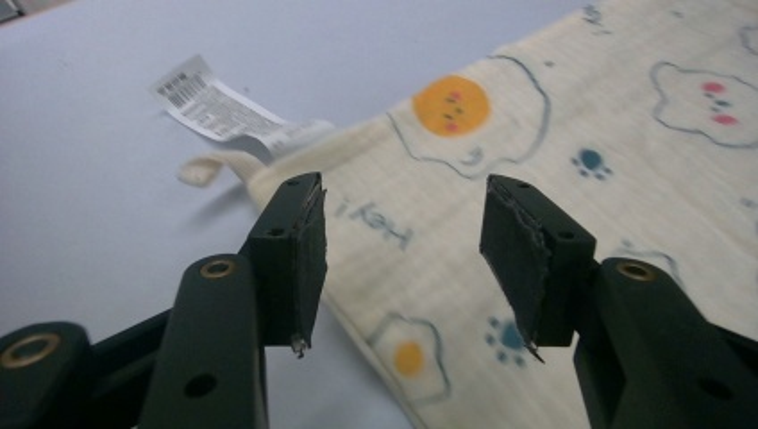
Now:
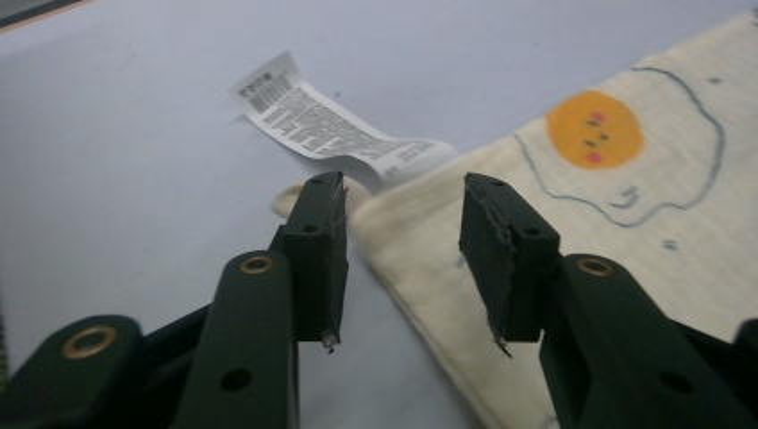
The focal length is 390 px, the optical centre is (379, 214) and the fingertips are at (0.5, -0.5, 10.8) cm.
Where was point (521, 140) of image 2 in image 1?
[391, 116]
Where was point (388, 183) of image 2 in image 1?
[275, 155]
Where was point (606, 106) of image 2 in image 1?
[463, 87]
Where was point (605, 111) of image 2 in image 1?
[461, 91]
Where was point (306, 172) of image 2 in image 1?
[213, 151]
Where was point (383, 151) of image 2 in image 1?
[274, 130]
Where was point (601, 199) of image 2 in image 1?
[453, 158]
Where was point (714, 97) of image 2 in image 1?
[547, 76]
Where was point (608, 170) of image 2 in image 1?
[460, 136]
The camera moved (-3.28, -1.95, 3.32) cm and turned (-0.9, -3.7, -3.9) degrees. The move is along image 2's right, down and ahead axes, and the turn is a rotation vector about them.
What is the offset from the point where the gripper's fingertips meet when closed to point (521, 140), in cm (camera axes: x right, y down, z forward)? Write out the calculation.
In image 1: (391, 116)
Lens distortion: small
Without the rotation = (391, 116) rotated by (0.9, 3.7, 3.9) degrees = (423, 111)
Shift in x = 423 − 521 = -98 px
Pixels from centre = 423 − 379 = 44 px
Depth = (focal length × move right − pixels from centre × move ahead) / shift = (390 × (-3.28) − 44 × 3.32) / (-98) = (-1279.2 − 146.08) / (-98) = -1425.28 / (-98) = 14.5 cm
Right of the camera = (x − centre x) × depth / focal length = (521 − 379) × 14.5 / 390 = 5.3 cm
Down from the camera = (y − centre y) × depth / focal length = (140 − 214) × 14.5 / 390 = -2.8 cm
From the fingertips = (right, down, depth) − fingertips = (5.3, -2.8, 14.5) − (0.5, -0.5, 10.8) = (4.8, -2.3, 3.7) cm
Between the fingers? no
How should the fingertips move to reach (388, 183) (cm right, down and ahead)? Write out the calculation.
In image 1: (275, 155)
Lens distortion: small
Without the rotation = (275, 155) rotated by (0.9, 3.7, 3.9) degrees = (306, 144)
Shift in x = 306 − 388 = -82 px
Pixels from centre = 306 − 379 = -73 px
Depth = (focal length × move right − pixels from centre × move ahead) / shift = (390 × (-3.28) − (-73) × 3.32) / (-82) = (-1279.2 − (-242.36)) / (-82) = -1036.84 / (-82) = 12.6 cm
Right of the camera = (x − centre x) × depth / focal length = (388 − 379) × 12.6 / 390 = 0.3 cm
Down from the camera = (y − centre y) × depth / focal length = (183 − 214) × 12.6 / 390 = -1.0 cm
From the fingertips = (right, down, depth) − fingertips = (0.3, -1.0, 12.6) − (0.5, -0.5, 10.8) = (-0.2, -0.5, 1.8) cm
Between the fingers? no
